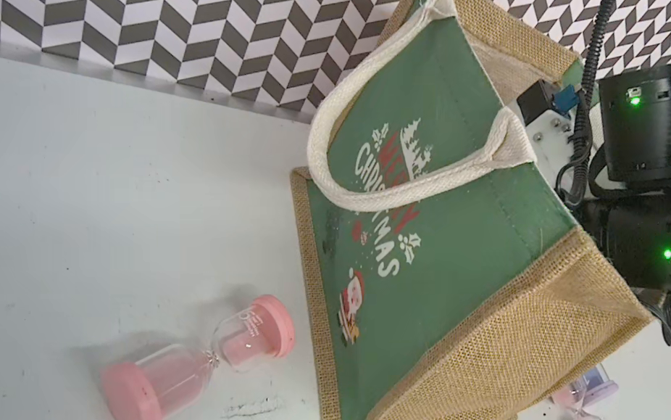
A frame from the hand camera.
What's the depth of the point at [26, 114] in this frame?
39.7 centimetres
How much distance separates the camera from the point at [77, 62]?
46.1 centimetres
Between the point at [227, 309] and the point at [651, 291], which is at greater depth?
the point at [227, 309]
Depth of the point at [208, 268] from the viewer?
39.4 centimetres
Answer this for the image: the point at [427, 413] closer to the camera than the point at [183, 228]?
yes
Q: distance between the point at [77, 62] and the point at [227, 309]?
24.5 centimetres
